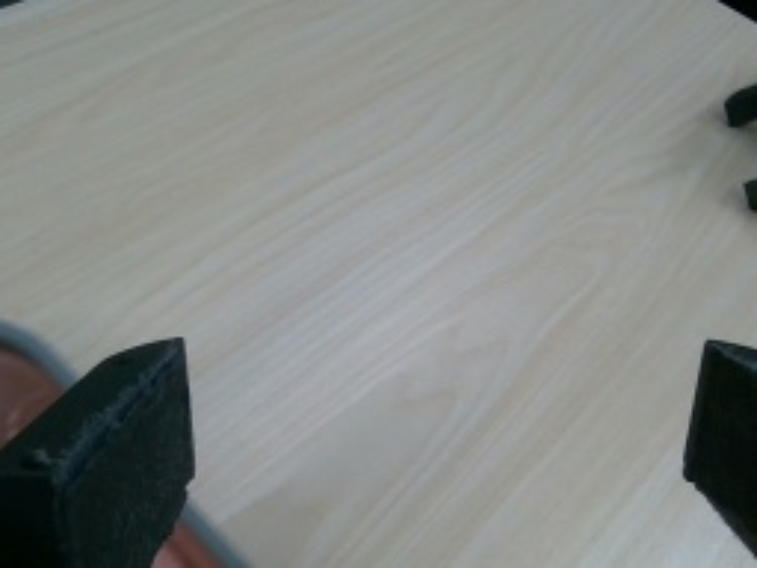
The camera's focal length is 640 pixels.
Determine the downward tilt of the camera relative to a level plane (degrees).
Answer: approx. 53 deg
